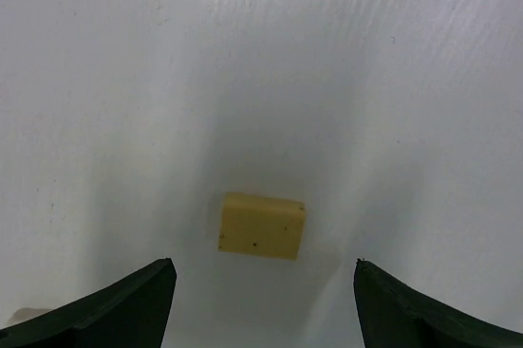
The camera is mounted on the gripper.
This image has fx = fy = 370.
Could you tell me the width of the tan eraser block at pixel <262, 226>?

3.2 cm.

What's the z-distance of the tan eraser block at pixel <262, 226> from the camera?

14.4 cm.

